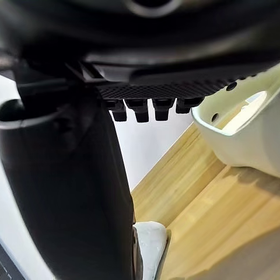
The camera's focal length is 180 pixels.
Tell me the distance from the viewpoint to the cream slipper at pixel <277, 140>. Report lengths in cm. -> 8.9 cm
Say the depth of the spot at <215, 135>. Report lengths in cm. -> 12.5 cm
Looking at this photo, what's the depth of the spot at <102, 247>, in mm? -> 64 mm
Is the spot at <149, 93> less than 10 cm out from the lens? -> yes
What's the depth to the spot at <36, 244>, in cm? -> 6.0 cm
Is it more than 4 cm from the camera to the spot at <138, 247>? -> yes
